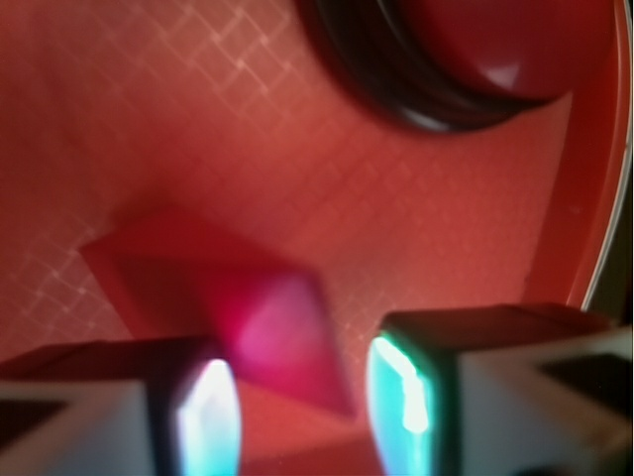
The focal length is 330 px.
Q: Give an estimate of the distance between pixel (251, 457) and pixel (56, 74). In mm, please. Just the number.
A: 132
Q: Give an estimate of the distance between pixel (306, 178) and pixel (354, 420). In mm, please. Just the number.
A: 96
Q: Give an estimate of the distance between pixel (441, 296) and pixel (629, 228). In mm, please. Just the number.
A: 104
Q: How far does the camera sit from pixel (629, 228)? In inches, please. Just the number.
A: 5.1
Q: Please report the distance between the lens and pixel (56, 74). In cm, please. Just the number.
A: 6.4
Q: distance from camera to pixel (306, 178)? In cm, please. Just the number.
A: 8.5
